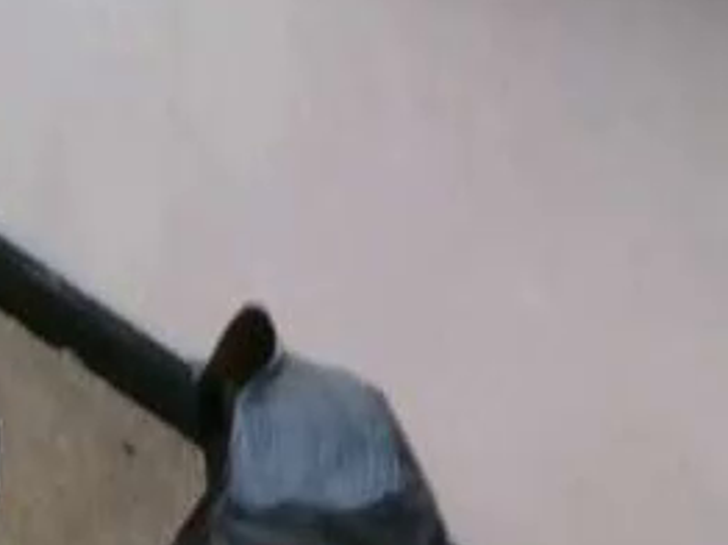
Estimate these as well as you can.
What depth would a depth sensor at the camera report for the spot at (501, 54)?
432 mm
What depth would a depth sensor at the camera report for the spot at (34, 187)?
612 mm
From the camera, how far is the spot at (609, 504)?
510 mm
I need to know which of the spot at (468, 518) and the spot at (651, 134) is farther from the camera.
The spot at (468, 518)
What distance separates the spot at (73, 518) from the camera?
582 mm
distance camera the spot at (134, 145)
558 mm
